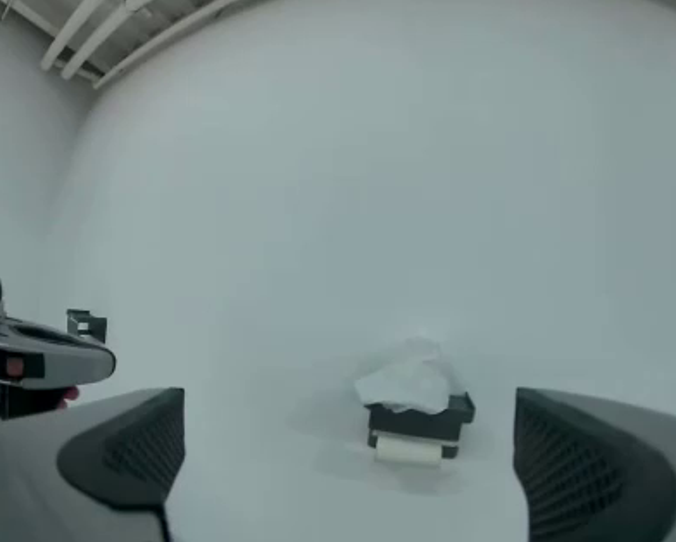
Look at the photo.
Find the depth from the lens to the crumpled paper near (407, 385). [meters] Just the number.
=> 0.360
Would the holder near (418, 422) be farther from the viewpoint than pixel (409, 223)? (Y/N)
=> N
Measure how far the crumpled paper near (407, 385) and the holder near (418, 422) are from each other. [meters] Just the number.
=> 0.071
